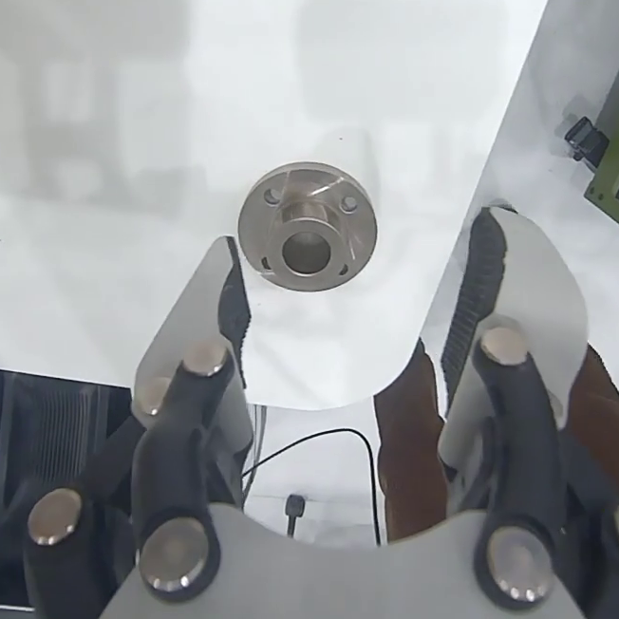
Measure the width of the round metal flange located at (305, 231) from the image. No need to be exact. Reply in plain English. I'd say 6 centimetres.
